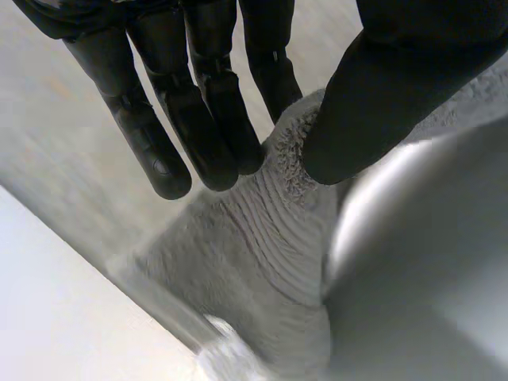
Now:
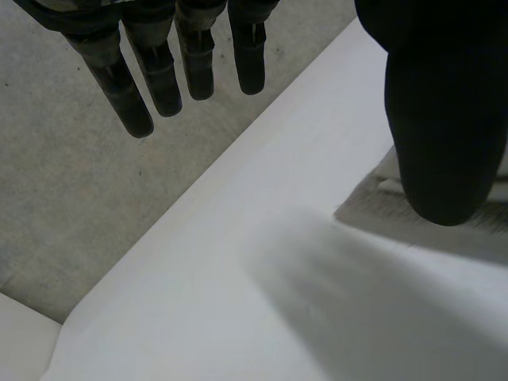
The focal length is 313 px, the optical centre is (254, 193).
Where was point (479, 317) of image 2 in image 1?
out of view
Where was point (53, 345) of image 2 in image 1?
out of view
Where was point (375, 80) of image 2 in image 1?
out of view
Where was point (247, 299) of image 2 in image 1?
out of view
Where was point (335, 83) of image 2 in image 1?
out of view
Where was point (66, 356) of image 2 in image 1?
out of view
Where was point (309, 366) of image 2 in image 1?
out of view
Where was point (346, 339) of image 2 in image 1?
out of view
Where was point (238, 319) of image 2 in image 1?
out of view
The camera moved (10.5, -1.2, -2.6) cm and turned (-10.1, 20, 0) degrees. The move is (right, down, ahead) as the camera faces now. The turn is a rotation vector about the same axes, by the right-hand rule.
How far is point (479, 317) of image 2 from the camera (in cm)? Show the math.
Match in image 1: out of view, so can't triangulate
Depth by eye ≈ 16.5 cm
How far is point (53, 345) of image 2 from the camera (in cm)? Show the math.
Match in image 1: out of view, so can't triangulate
Depth by eye ≈ 60.1 cm
